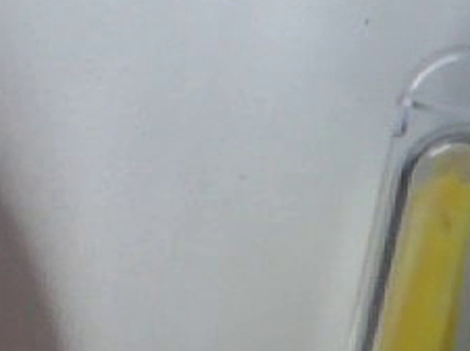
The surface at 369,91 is 0.0 centimetres above the table.
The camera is 18.5 centimetres above the table.
